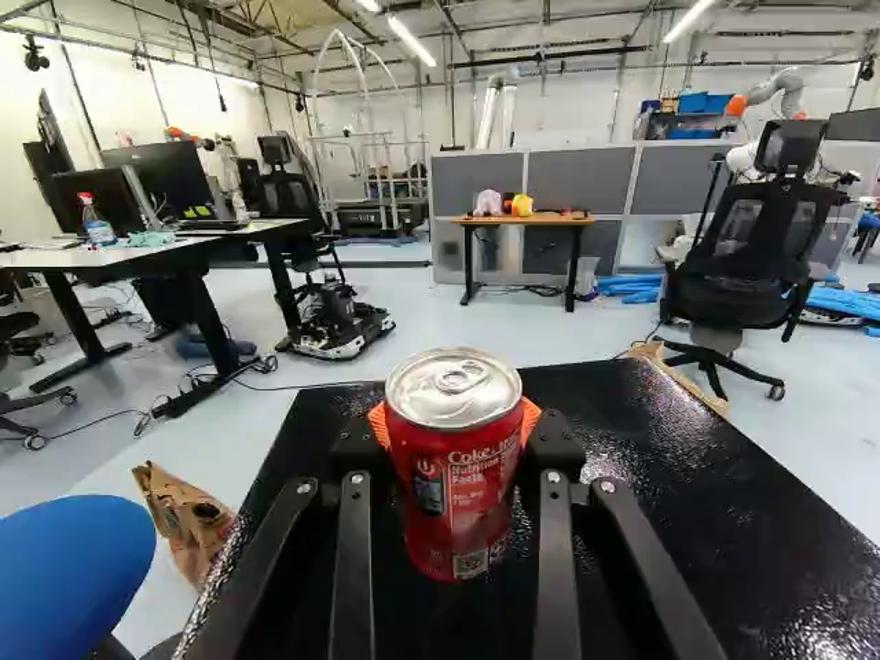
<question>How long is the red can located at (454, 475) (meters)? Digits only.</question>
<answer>0.114</answer>
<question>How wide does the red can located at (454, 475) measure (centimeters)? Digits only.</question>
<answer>5.1</answer>
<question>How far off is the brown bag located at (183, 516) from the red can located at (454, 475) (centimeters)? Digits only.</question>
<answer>106.7</answer>
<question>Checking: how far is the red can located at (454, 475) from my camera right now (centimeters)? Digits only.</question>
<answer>13.0</answer>
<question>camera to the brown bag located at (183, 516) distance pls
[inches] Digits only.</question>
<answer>33.0</answer>
